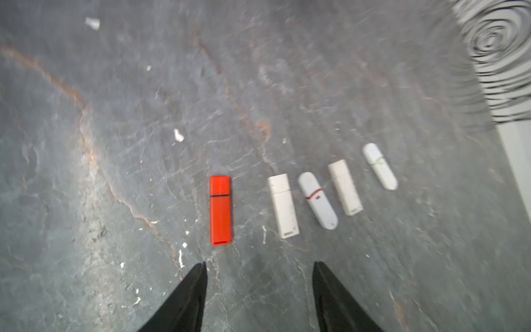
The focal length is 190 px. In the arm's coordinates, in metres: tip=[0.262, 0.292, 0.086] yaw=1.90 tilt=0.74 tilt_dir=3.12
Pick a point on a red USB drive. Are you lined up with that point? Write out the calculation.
Red USB drive: at (220, 201)
Spot straight below the gripper: (235, 244)
Gap right in the image ≈ -0.016 m
Gap up in the image ≈ 0.035 m
Image right, in the arm's axes = (cos(yaw), sin(yaw)) = (cos(1.90), sin(1.90)) = (-0.323, 0.946)
Image up, in the arm's axes = (-sin(yaw), cos(yaw)) = (-0.946, -0.323)
Move = gap right × image right + gap up × image up = -0.016 × (-0.323, 0.946) + 0.035 × (-0.946, -0.323) = (-0.028, -0.026) m
New position = tip + move = (0.262, 0.292) + (-0.028, -0.026) = (0.234, 0.266) m
Length of the move = √((-0.028)² + (-0.026)²) = 0.038 m
Lined up (within 0.02 m)? 0.038 ≥ 0.02, so no
